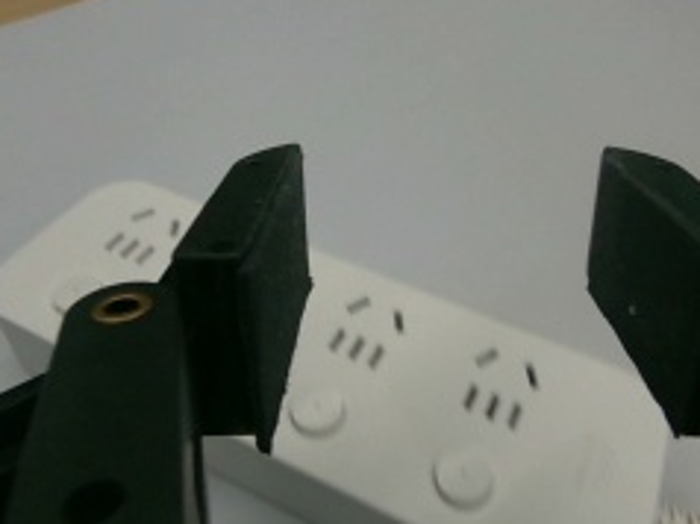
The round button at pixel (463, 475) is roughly 0.014 metres across.
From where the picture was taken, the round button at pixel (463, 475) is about 0.161 metres away.
